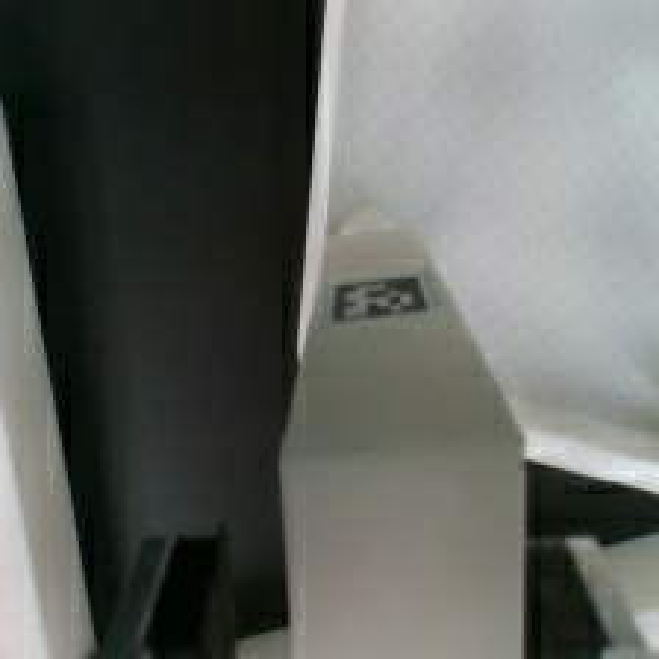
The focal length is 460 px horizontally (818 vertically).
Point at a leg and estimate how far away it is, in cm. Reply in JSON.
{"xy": [398, 472], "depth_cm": 6.0}
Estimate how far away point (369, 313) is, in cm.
10.5
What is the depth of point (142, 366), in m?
0.202
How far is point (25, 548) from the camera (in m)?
0.179
